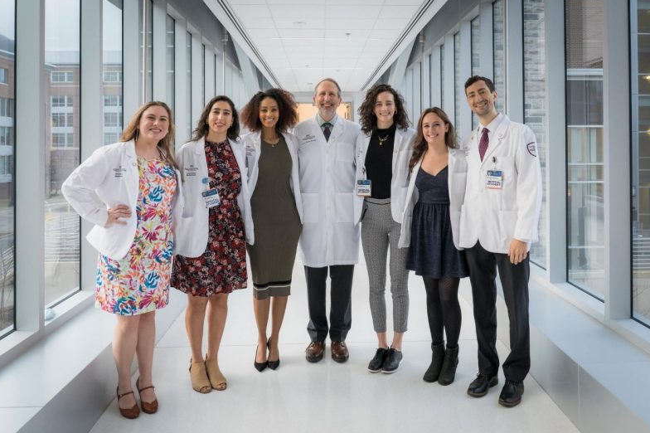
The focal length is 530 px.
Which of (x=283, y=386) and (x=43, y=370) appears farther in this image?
(x=283, y=386)

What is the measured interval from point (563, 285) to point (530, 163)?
1773mm

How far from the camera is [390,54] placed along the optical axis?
31.7 feet

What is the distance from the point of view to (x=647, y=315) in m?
2.99

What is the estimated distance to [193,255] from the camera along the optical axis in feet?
9.60

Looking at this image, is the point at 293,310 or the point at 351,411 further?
the point at 293,310

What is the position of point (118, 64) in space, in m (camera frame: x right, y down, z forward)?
(-1.75, -1.28, 4.46)

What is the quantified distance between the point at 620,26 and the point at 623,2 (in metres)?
0.14

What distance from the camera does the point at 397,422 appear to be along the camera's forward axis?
2.73 m

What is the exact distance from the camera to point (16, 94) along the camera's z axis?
111 inches

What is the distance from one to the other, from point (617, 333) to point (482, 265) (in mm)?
942

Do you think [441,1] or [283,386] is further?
[441,1]

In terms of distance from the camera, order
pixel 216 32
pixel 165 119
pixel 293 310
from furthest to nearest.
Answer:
pixel 216 32
pixel 293 310
pixel 165 119

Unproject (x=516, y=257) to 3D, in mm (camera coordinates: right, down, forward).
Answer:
(978, 210, 2703)

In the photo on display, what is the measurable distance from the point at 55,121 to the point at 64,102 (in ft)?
0.61

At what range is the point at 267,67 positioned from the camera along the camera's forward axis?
11167 mm

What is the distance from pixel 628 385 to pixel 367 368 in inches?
61.3

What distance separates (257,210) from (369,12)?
181 inches

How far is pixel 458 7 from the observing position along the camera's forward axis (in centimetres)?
614

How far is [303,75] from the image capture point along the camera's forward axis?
12237mm

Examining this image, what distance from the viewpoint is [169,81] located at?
19.8ft

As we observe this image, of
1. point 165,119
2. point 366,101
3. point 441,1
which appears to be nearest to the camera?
point 165,119

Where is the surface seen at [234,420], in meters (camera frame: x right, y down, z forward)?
(-0.47, 1.07, 2.75)
